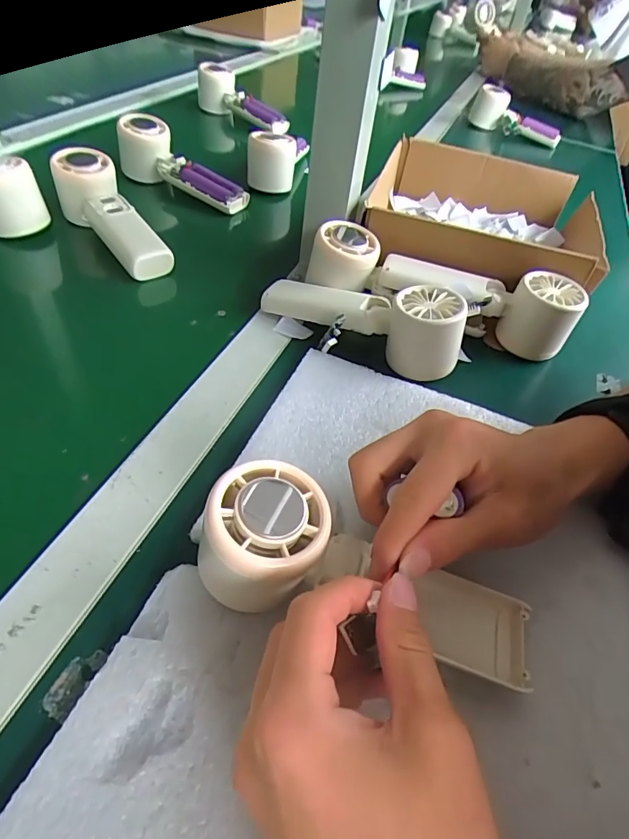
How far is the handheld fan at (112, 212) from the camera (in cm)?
45.8
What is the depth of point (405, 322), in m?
0.346
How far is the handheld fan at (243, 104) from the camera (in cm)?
75.1
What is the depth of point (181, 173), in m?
0.524
